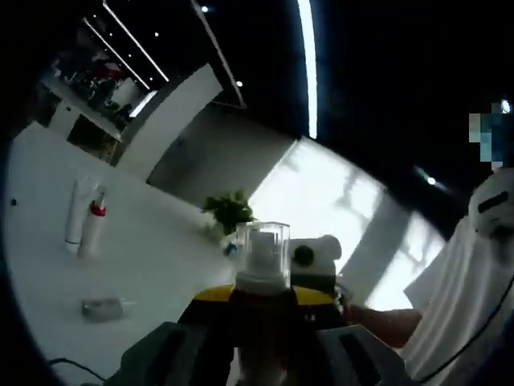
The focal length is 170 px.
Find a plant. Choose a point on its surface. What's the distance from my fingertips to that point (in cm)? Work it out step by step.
Where the fingertips would meet: at (261, 275), depth ≈ 12.4 cm
Plant: at (229, 208), depth ≈ 113.3 cm
Forward = object depth − fingertip depth = 113.3 − 12.4 = 100.9 cm
Right of the fingertips ≈ -23.6 cm
Down from the fingertips ≈ -5.6 cm
Distance = √(forward² + right² + down²) = √(100.9² + (-23.6)² + (-5.6)²) = 103.8 cm
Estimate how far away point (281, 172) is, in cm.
263.2
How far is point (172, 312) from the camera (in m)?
0.307
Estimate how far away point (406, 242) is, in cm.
185.4
